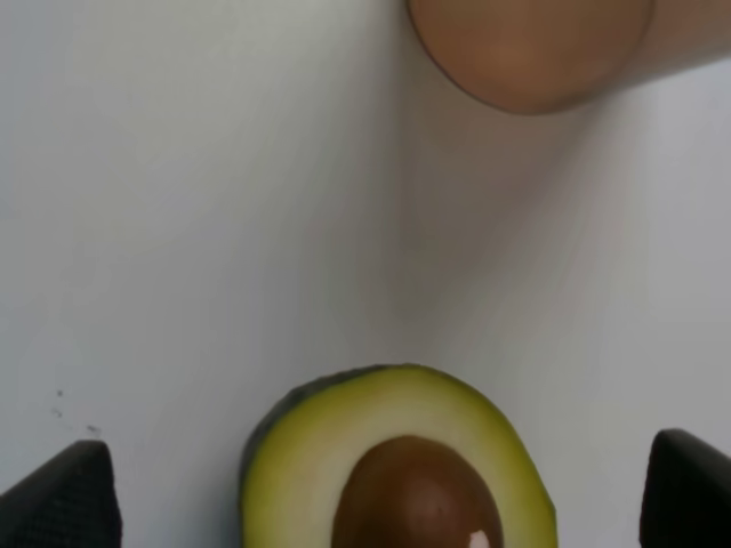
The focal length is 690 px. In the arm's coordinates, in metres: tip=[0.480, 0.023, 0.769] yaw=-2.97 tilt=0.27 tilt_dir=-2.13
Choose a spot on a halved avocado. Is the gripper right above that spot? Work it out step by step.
Halved avocado: pixel (400, 458)
Where the gripper would land: (380, 437)
Error right in the image ≈ 0.002 m
Error up in the image ≈ -0.003 m
Image right, in the arm's axes = (cos(yaw), sin(yaw)) = (cos(-2.97), sin(-2.97)) = (-0.985, -0.171)
Image up, in the arm's axes = (-sin(yaw), cos(yaw)) = (0.171, -0.985)
Move = error right × image right + error up × image up = 0.002 × (-0.985, -0.171) + (-0.003) × (0.171, -0.985) = (-0.002, 0.003) m
New position = tip + move = (0.480, 0.023) + (-0.002, 0.003) = (0.478, 0.026) m
Distance to move = √((-0.002)² + 0.003²) = 0.004 m
Lined up (within 0.02 m)? 0.004 < 0.02, so yes
